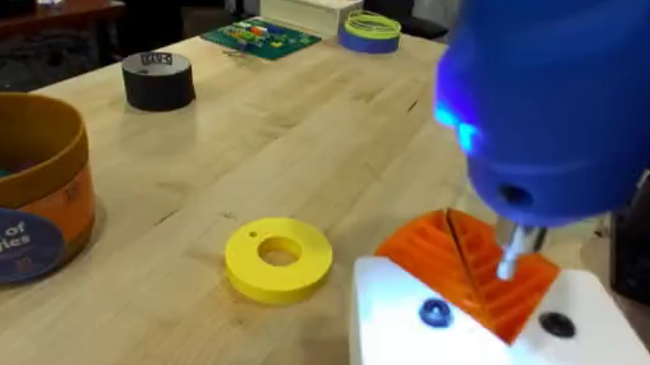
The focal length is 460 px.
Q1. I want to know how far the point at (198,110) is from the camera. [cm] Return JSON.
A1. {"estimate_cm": 61.8}

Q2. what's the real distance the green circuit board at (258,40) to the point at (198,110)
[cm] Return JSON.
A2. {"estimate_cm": 29.5}

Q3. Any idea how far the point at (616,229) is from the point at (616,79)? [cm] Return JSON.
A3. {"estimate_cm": 45.0}

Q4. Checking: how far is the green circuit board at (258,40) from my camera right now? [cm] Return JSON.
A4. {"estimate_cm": 85.9}

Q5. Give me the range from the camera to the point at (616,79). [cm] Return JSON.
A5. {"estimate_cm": 9.0}

